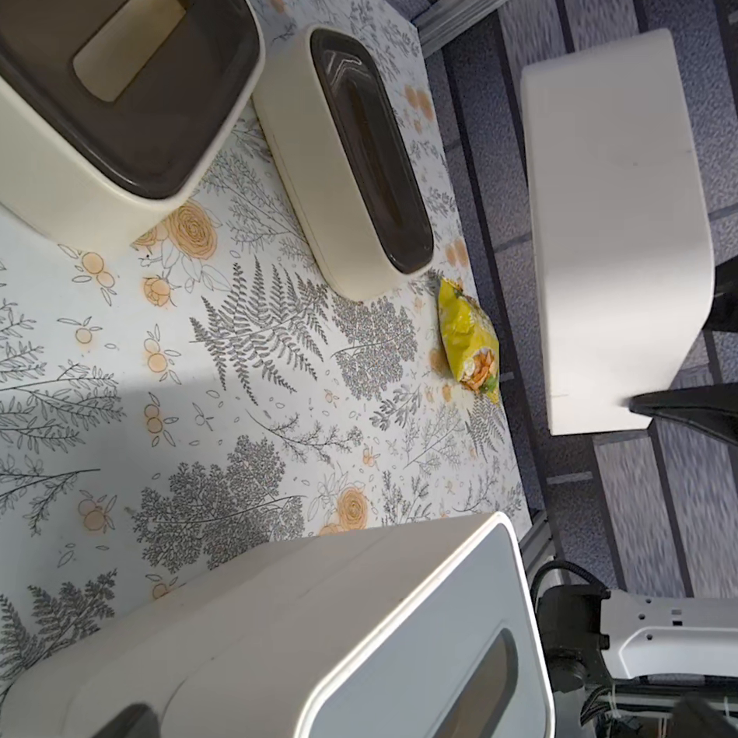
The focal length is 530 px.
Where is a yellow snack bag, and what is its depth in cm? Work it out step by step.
Pixel: (470, 341)
Edges: (455, 282), (482, 392)
Apparent span = √((482 − 455)² + (392 − 282)²) = 113 px
True span ≈ 13.0 cm
Distance = focal length × true span ÷ apparent span = 530 × 13.0 ÷ 113 = 61.0 cm
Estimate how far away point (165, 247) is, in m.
0.34
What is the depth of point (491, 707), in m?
0.23
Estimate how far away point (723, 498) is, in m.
0.72
